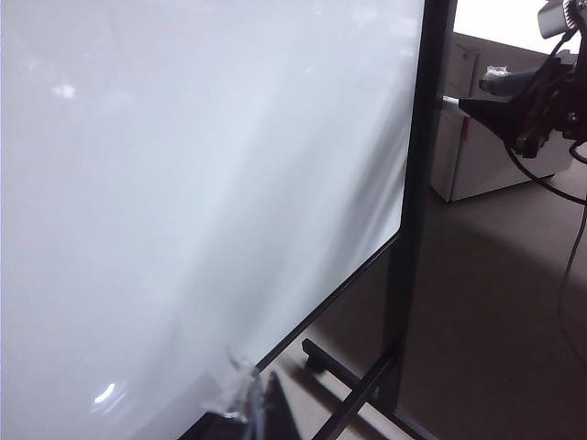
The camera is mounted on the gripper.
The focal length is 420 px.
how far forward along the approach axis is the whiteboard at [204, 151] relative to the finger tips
Looks like 203 mm.

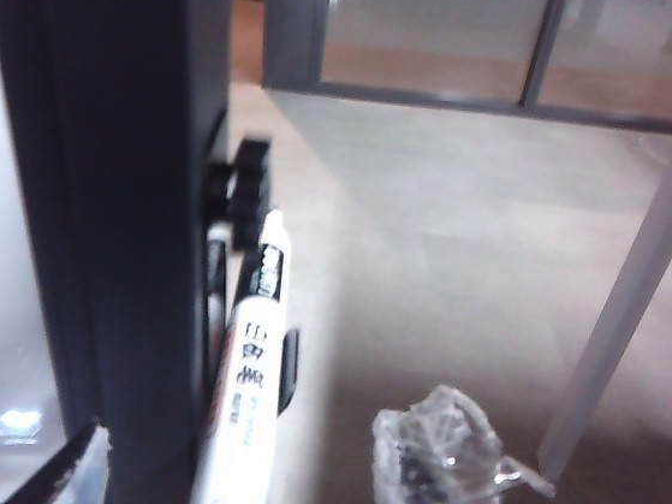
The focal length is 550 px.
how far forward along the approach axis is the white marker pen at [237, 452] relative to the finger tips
Looks like 6 mm.

